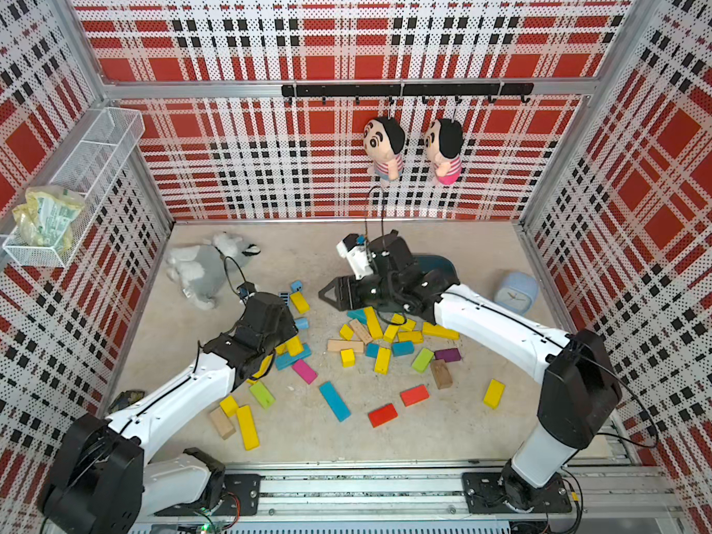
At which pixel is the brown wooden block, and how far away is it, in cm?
(441, 375), 88.4 cm
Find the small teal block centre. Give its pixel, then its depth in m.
(398, 348), 0.944 m
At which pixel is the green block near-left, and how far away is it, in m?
(259, 389), 0.876 m
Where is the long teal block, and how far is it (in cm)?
(336, 403), 87.1 cm
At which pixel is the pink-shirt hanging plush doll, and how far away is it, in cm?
(445, 136), 95.6 cm
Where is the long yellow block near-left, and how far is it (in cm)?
(247, 419), 83.5 cm
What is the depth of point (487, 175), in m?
1.158
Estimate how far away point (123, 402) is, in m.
0.831
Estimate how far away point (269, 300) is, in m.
0.670
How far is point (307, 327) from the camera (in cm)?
98.2
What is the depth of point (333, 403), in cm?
87.3
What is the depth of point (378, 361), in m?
0.917
